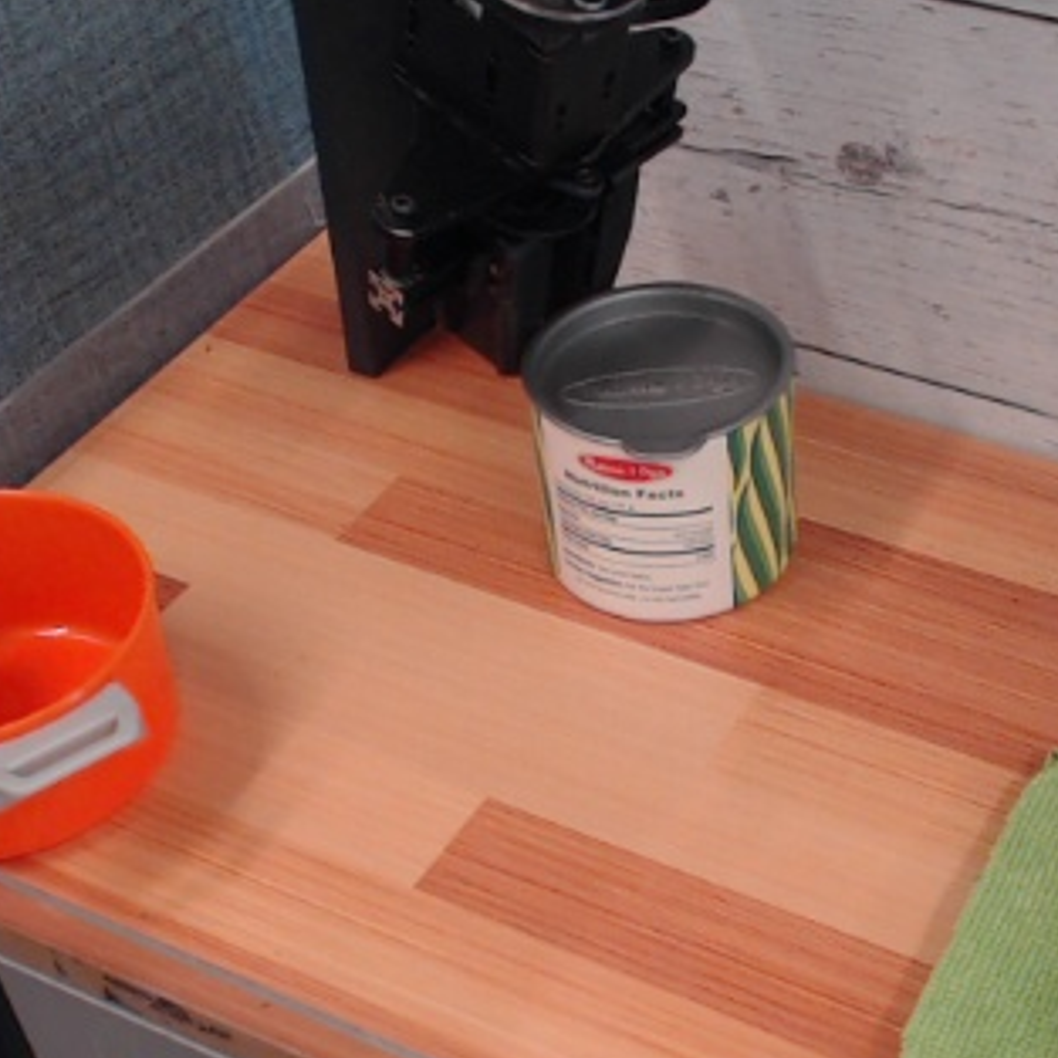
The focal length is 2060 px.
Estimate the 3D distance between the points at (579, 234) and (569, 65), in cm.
7.0
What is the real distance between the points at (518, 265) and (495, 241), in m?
0.008
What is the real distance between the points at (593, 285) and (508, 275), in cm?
4.7
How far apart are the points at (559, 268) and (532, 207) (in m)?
0.041
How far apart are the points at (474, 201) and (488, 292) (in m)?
0.032
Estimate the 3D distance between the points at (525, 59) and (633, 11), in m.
0.027
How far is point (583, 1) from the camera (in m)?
0.435
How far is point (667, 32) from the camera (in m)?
0.505
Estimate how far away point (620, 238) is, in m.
0.515
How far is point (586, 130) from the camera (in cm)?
47.3
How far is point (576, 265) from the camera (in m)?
0.524
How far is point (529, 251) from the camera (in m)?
0.481
